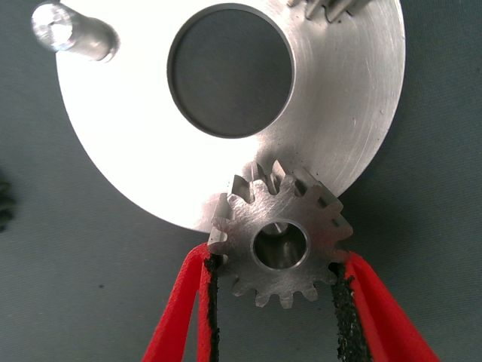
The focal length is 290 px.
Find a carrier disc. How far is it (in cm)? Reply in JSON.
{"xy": [354, 112], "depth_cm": 11.0}
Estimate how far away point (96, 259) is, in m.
0.143
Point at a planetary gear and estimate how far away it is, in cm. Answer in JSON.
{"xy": [282, 242], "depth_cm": 9.2}
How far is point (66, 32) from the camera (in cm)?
8.5
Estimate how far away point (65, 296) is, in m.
0.149
